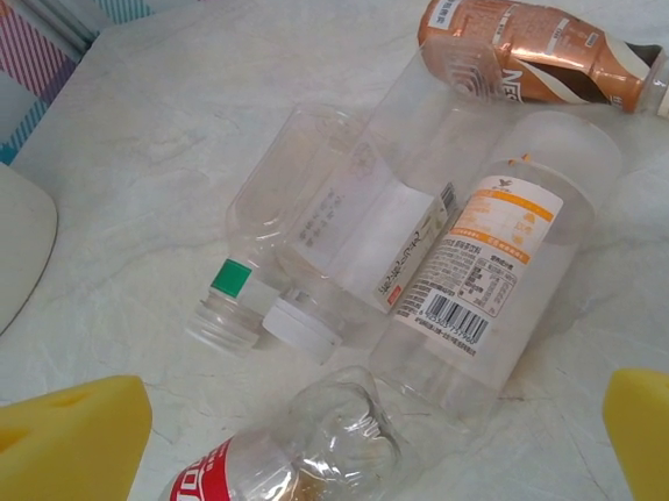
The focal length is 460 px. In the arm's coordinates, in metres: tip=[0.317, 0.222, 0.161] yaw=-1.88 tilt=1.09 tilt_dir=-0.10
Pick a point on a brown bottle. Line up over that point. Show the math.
Brown bottle: at (556, 58)
Going straight down, the gripper lands at: (493, 468)
Offset right in the image ≈ 0.074 m
Offset up in the image ≈ 0.194 m
Image right, in the arm's axes = (cos(yaw), sin(yaw)) = (cos(-1.88), sin(-1.88)) = (-0.304, -0.953)
Image up, in the arm's axes = (-sin(yaw), cos(yaw)) = (0.953, -0.304)
Move = offset right * image right + offset up * image up = 0.074 * (-0.304, -0.953) + 0.194 * (0.953, -0.304) = (0.162, -0.129) m
New position = tip + move = (0.317, 0.222) + (0.162, -0.129) = (0.479, 0.093) m
Distance to move = sqrt(0.162^2 + (-0.129)^2) = 0.207 m
Lined up already (within 0.02 m)? 0.207 >= 0.02, so no
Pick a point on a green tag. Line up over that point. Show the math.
Green tag: at (234, 274)
Going straight down, the gripper lands at: (493, 468)
Offset right in the image ≈ -0.126 m
Offset up in the image ≈ 0.101 m
Image right, in the arm's axes = (cos(yaw), sin(yaw)) = (cos(-1.88), sin(-1.88)) = (-0.304, -0.953)
Image up, in the arm's axes = (-sin(yaw), cos(yaw)) = (0.953, -0.304)
Move = offset right * image right + offset up * image up = -0.126 * (-0.304, -0.953) + 0.101 * (0.953, -0.304) = (0.135, 0.089) m
New position = tip + move = (0.317, 0.222) + (0.135, 0.089) = (0.452, 0.311) m
Distance to move = sqrt(0.135^2 + 0.089^2) = 0.162 m
Lined up already (within 0.02 m)? 0.162 >= 0.02, so no
